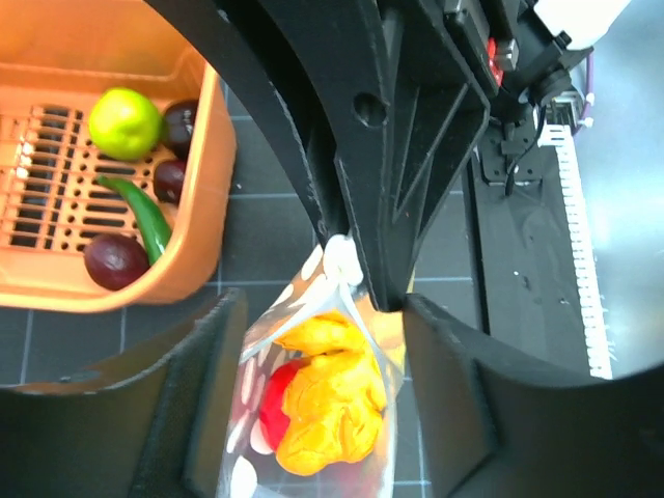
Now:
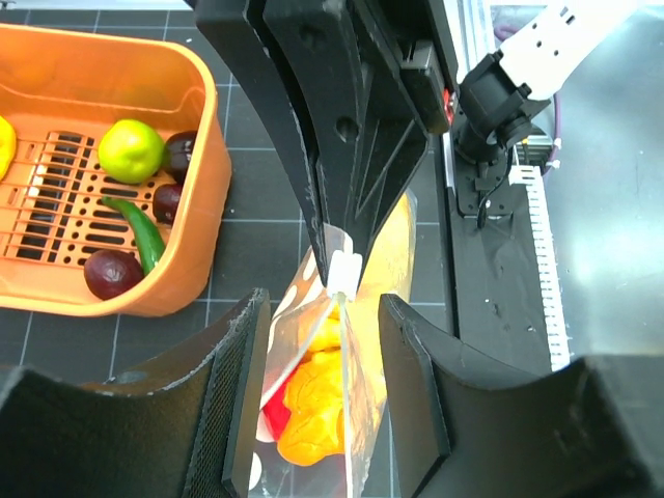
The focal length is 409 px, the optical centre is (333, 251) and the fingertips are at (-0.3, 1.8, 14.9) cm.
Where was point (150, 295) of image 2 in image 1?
[160, 284]
